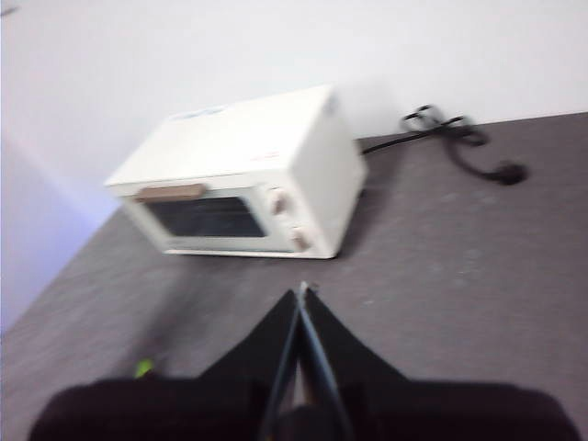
The oven at <243, 175> sits 0.539 m from the camera.
Pixel <541, 244> has a depth from the camera of 0.533 m.
Out of pixel <487, 209> and pixel <41, 37>, the one further from the camera is pixel <41, 37>.
Pixel <286, 130> lies at roughly 0.572 m from the camera.
